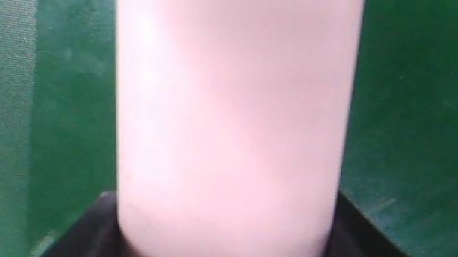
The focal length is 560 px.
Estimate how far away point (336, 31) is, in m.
0.086
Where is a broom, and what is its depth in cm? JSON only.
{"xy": [235, 85], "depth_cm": 8.3}
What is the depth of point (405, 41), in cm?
24.1
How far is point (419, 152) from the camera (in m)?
0.251
